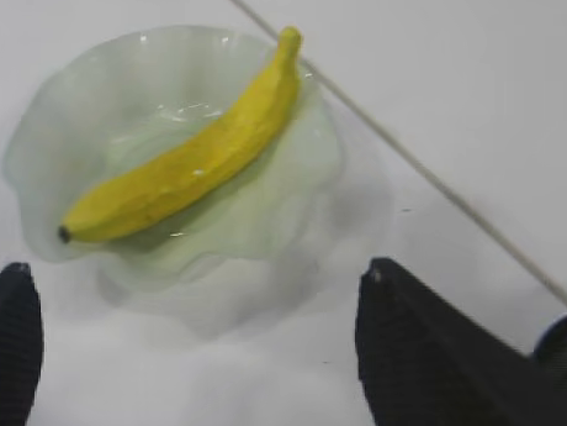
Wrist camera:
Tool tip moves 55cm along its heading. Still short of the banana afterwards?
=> no
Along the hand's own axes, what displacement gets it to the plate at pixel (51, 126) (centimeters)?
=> left: 10.1 / down: 9.5 / forward: 31.7
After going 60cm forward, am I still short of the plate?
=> no
